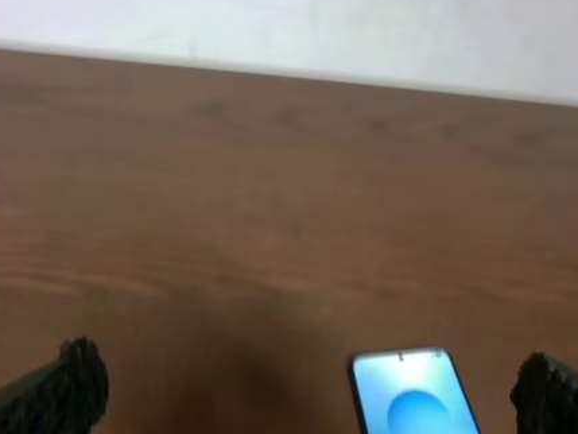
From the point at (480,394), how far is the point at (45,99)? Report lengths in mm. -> 501 mm
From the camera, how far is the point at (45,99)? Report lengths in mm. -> 479 mm
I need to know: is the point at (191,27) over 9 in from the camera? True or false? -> true
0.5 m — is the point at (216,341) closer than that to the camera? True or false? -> true
